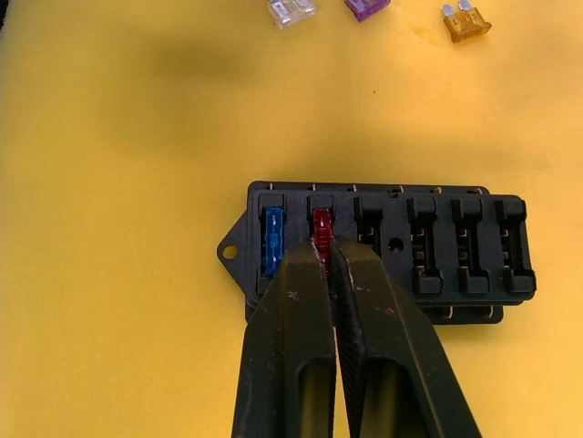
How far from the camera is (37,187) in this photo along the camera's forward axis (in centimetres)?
12.7

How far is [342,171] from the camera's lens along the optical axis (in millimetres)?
141

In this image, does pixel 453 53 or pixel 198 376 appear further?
pixel 453 53

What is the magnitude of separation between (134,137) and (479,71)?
0.489 feet

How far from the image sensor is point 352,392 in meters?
0.065

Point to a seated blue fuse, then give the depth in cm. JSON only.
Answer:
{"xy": [271, 239], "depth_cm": 11.2}

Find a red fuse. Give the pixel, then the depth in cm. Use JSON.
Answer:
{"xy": [321, 224], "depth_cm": 11.3}

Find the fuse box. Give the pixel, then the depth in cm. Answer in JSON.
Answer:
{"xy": [392, 251], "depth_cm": 11.9}

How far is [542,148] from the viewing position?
153 mm

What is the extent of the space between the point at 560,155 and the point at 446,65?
63 mm

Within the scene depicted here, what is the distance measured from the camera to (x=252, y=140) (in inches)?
5.47

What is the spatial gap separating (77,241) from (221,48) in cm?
9.3

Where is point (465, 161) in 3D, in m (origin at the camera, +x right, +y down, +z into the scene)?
(0.072, -0.022, 0.148)

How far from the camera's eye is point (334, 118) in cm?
14.6

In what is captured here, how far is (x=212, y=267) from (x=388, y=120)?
92 mm

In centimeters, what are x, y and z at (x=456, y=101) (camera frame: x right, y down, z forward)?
(7.1, -4.9, 15.4)

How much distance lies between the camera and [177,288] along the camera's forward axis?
12.3 cm

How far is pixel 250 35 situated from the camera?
150 mm

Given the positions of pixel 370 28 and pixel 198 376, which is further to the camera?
pixel 370 28
